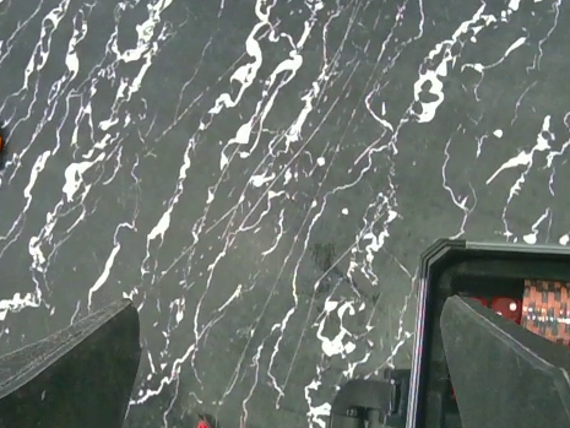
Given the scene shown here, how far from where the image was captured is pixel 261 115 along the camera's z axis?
0.47 m

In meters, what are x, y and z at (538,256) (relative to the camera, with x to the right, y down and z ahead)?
(0.150, 0.025, 0.309)

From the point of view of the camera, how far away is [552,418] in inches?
3.24

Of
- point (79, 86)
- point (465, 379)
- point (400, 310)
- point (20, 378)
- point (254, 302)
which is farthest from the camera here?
point (79, 86)

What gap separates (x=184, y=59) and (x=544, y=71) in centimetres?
32.2

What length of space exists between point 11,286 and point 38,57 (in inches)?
10.35

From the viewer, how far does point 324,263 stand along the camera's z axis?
40.7 cm

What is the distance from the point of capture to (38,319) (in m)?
0.50

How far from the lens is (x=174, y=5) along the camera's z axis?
21.74 inches

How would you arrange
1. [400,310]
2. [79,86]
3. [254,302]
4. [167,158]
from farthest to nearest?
[79,86] → [167,158] → [254,302] → [400,310]

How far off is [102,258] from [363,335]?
0.26 m

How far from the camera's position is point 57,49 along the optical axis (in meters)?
0.60

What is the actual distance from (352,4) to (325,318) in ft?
0.90

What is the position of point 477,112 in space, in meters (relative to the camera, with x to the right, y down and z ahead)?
(0.144, -0.076, 0.396)

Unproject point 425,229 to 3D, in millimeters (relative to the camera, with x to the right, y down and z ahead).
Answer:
(103, 12, 384)

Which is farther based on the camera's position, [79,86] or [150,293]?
[79,86]

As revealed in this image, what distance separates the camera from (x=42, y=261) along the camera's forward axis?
1.701 ft

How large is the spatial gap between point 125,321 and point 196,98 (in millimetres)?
396

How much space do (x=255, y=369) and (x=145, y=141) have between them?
0.24m

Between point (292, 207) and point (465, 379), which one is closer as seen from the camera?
point (465, 379)

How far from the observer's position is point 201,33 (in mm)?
526

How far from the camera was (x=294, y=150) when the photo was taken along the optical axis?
44.7 cm

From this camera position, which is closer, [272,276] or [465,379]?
[465,379]
